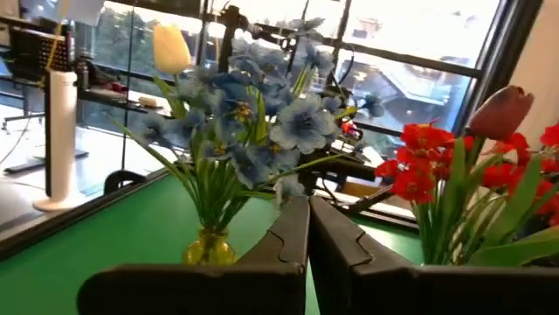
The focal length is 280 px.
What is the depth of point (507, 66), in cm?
63.6
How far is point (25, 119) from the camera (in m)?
3.42
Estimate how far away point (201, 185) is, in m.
0.28
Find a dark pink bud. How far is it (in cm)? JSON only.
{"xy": [500, 111], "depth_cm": 23.4}
